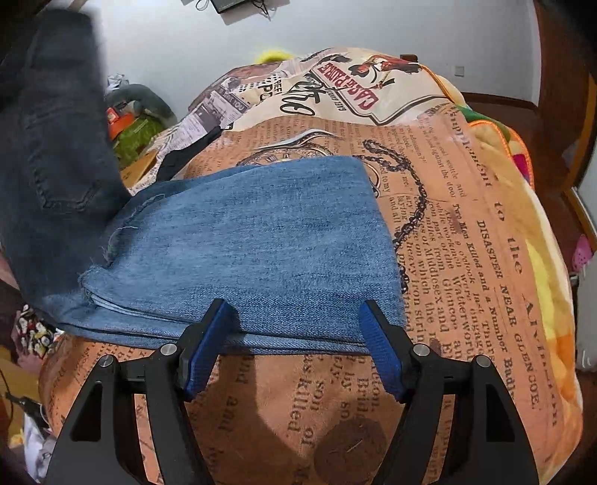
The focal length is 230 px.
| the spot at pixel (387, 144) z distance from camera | 0.264 m |
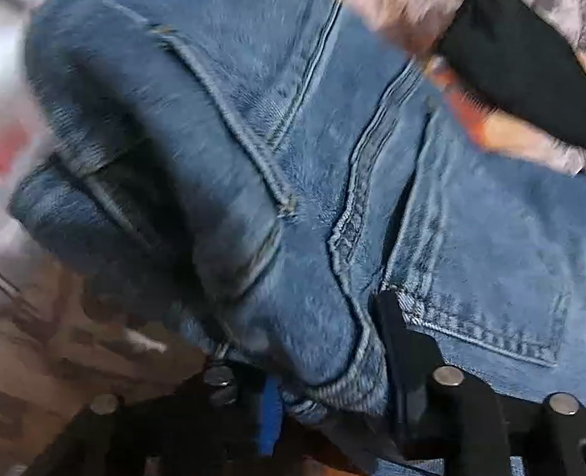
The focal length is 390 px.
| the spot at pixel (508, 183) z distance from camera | 0.196 m |
